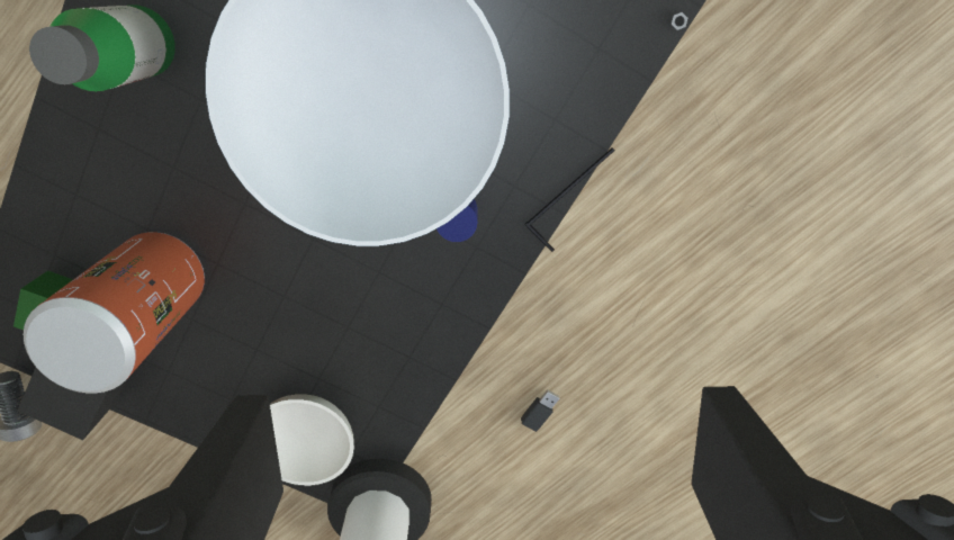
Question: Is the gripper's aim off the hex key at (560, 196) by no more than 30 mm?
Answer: No

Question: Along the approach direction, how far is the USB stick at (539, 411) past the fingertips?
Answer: 364 mm

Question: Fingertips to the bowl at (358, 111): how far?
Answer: 375 mm

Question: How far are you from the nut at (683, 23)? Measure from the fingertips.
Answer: 393 mm

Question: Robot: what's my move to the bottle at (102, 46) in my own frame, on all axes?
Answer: 211 mm left, 54 mm up, 289 mm forward

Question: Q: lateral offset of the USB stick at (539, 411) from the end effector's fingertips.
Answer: 50 mm right

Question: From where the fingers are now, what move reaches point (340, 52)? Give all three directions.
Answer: 93 mm left, 46 mm up, 364 mm forward

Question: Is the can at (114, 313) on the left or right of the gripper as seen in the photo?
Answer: Left

